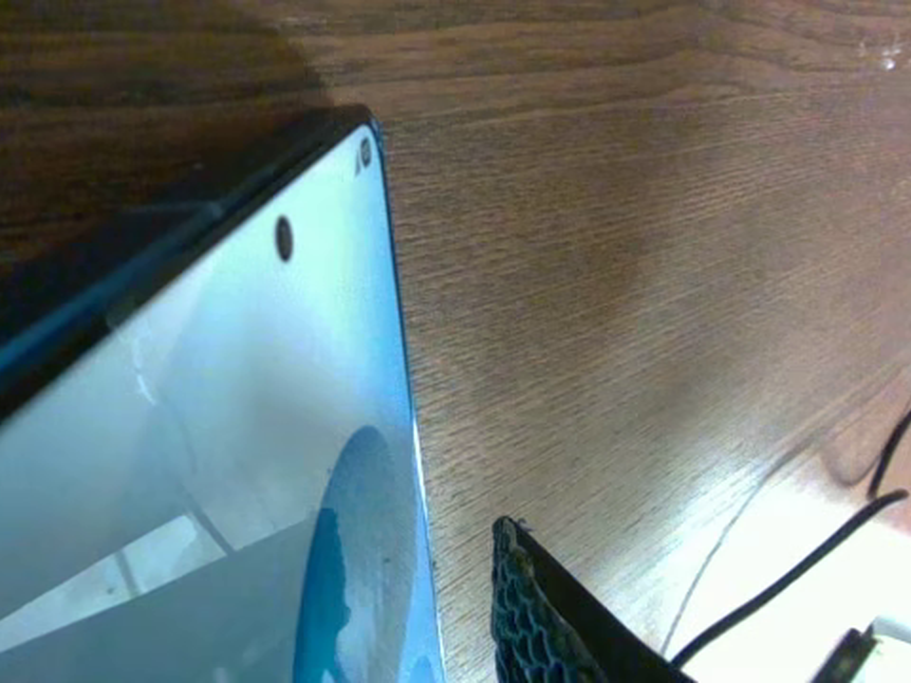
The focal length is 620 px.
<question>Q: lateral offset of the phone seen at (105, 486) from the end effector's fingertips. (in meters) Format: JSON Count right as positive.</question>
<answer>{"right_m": -0.030}</answer>
